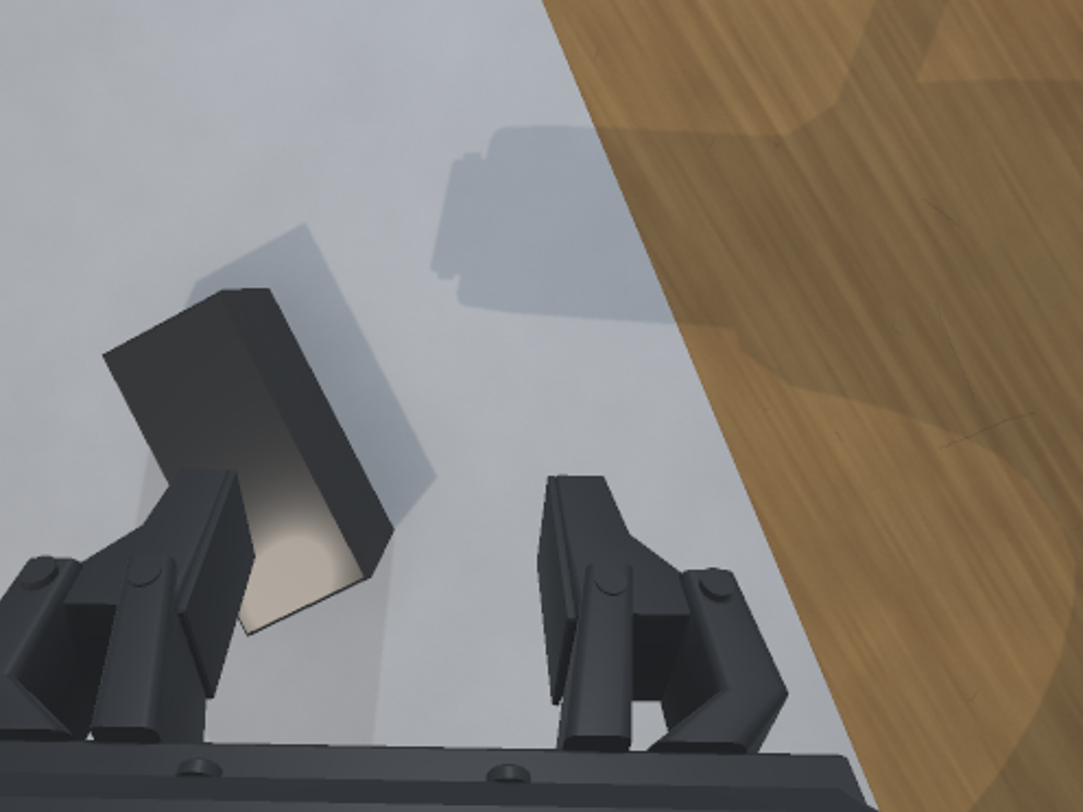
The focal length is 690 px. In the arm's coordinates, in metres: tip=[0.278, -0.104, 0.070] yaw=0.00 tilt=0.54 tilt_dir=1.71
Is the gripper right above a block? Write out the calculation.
Block: at (263, 428)
Spot straight below the gripper: (449, 408)
Error right in the picture ≈ -0.050 m
Error up in the picture ≈ 0.000 m
Picture right, in the arm's axes = (cos(yaw), sin(yaw)) = (cos(0.00), sin(0.00)) = (1.000, 0.000)
Picture up, in the arm's axes = (-sin(yaw), cos(yaw)) = (0.000, 1.000)
Move = error right · picture right + error up · picture up = -0.050 · (1.000, 0.000) + 0.000 · (0.000, 1.000) = (-0.050, 0.000) m
Target = tip + move = (0.278, -0.104) + (-0.050, 0.000) = (0.228, -0.104) m
Length of the move = √((-0.050)² + 0.000²) = 0.050 m
Lined up (within 0.02 m)? 0.050 ≥ 0.02, so no
